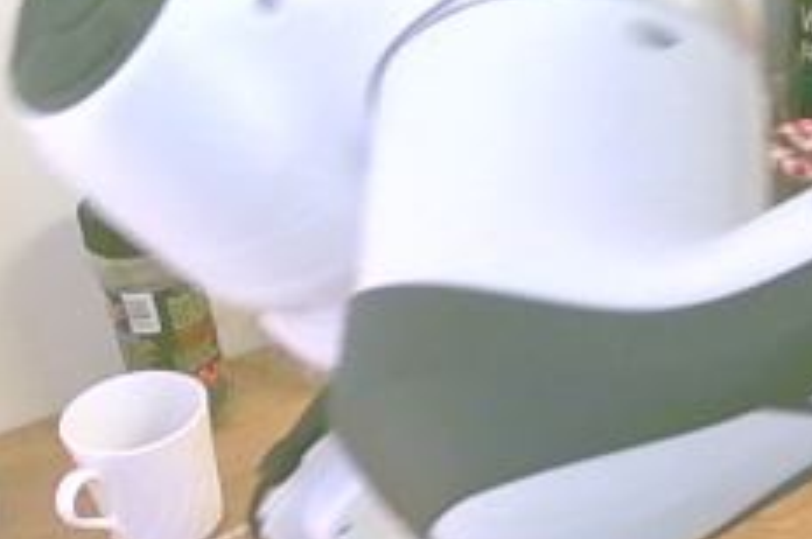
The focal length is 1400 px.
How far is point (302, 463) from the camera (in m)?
0.473
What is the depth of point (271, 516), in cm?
47.8
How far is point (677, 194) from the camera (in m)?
0.302
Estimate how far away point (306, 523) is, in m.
0.474
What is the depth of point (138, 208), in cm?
34.0
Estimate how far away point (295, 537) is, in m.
0.487
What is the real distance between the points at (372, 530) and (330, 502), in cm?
2.8
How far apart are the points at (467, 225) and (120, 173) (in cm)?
9.5
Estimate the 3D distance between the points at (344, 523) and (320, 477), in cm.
1.9
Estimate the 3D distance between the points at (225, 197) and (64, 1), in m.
0.058
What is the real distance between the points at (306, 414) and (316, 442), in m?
0.013
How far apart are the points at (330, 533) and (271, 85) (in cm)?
19.2
